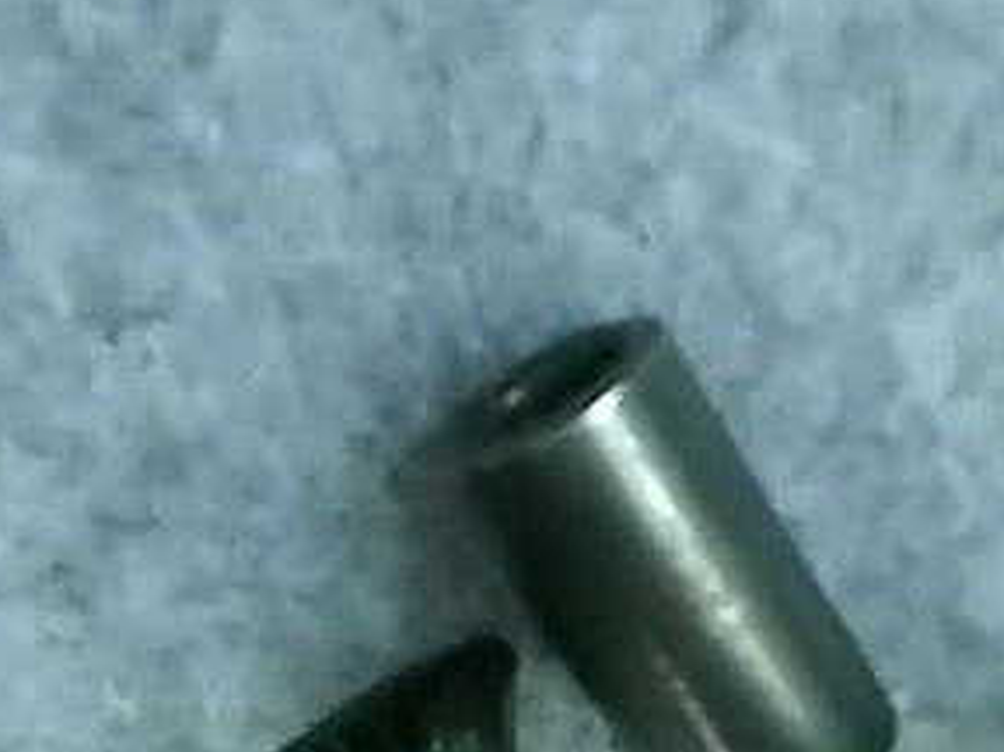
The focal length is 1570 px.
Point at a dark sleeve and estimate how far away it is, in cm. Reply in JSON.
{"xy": [683, 582], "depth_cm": 9.9}
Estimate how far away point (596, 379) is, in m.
0.099
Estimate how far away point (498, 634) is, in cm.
11.8
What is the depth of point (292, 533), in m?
0.115
